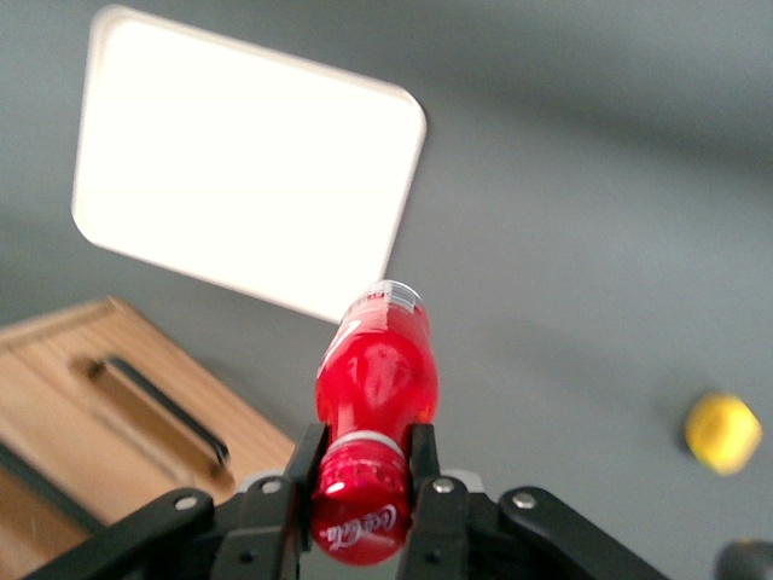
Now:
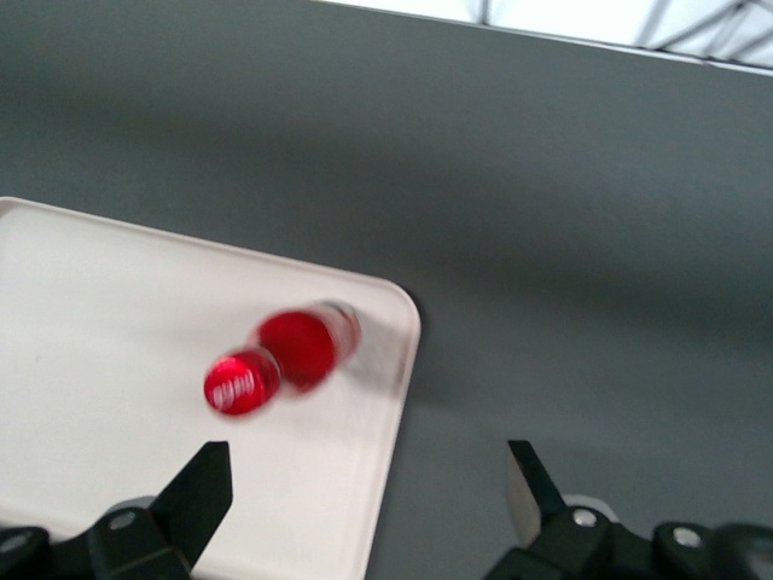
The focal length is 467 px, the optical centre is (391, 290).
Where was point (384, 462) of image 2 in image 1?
[393, 241]
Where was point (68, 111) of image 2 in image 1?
out of view
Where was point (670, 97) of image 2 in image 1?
out of view
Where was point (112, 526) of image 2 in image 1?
on the gripper
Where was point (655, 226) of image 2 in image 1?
[617, 75]
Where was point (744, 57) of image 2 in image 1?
out of view
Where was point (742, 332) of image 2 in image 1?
[669, 165]
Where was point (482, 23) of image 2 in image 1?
out of view
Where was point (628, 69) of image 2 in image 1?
out of view
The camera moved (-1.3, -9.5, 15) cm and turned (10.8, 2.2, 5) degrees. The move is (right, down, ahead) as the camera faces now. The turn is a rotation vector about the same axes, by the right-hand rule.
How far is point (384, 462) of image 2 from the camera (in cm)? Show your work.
Match in image 1: (393, 241)
Lens distortion: small
With the camera's turn undone = (393, 241) rotated by (-10.8, -2.2, -5) degrees = (375, 330)
Disparity in y = 330 − 462 = -132 px
Pixels from centre = 330 − 290 = 40 px
Depth = (focal length × move down − pixels from centre × move ahead) ÷ disparity = (467 × (-9.5) − 40 × 15) ÷ (-132) = (-4436.5 − 600) ÷ (-132) = -5036.5 ÷ (-132) = 38.2 cm
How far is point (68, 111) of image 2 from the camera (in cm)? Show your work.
Match in image 1: out of view, so can't triangulate
Depth ≈ 39.0 cm
